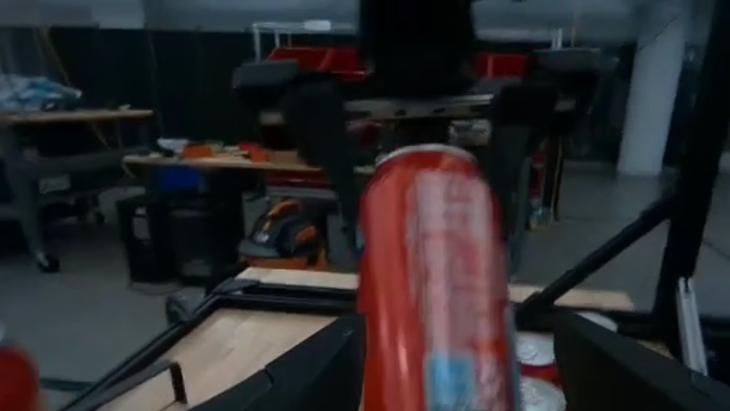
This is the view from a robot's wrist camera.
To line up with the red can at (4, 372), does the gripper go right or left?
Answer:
Left
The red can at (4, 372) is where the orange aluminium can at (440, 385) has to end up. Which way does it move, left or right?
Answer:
Left
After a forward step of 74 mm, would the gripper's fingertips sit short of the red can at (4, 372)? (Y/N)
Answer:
N
